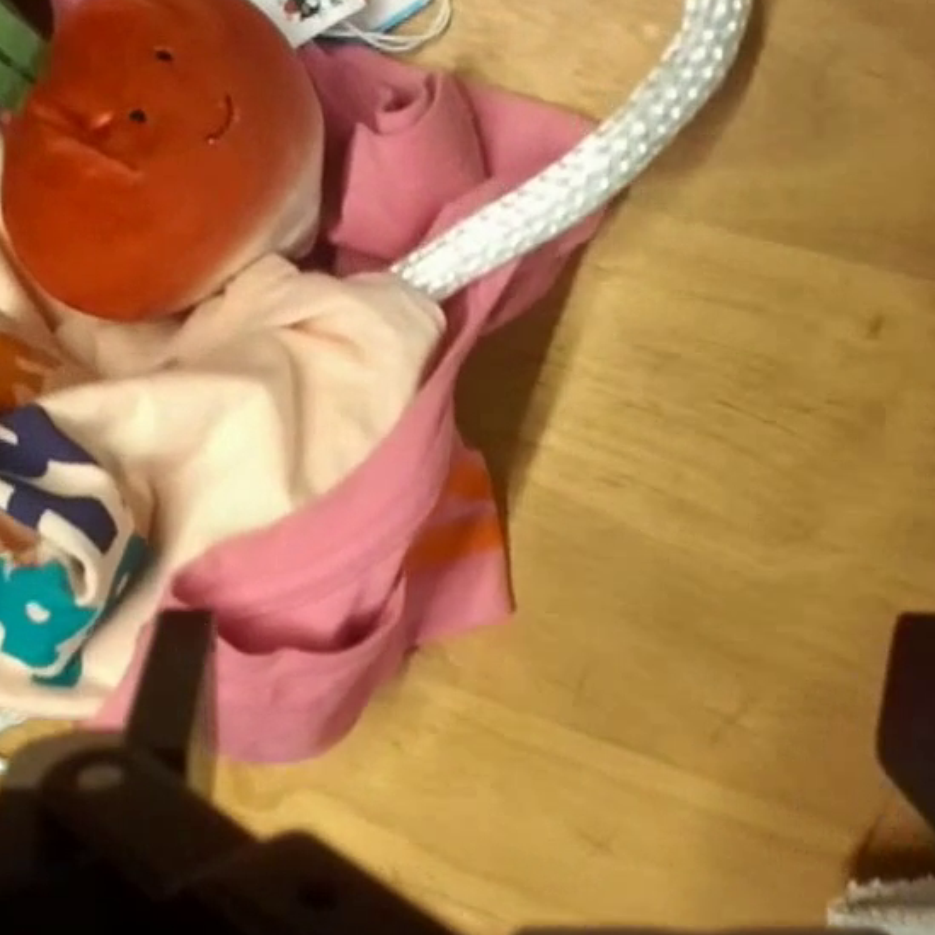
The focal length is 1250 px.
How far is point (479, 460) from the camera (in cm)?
34.2
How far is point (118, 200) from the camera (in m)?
0.273
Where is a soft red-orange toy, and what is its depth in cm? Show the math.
Pixel: (166, 123)
Edges: (5, 149), (322, 149)
Size in the image = 322 − 5 = 317 px
Real size ≈ 7.2 cm
Depth = focal length × real size ÷ size in the image = 1250 × 7.2 ÷ 317 = 28.4 cm
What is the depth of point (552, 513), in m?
0.358
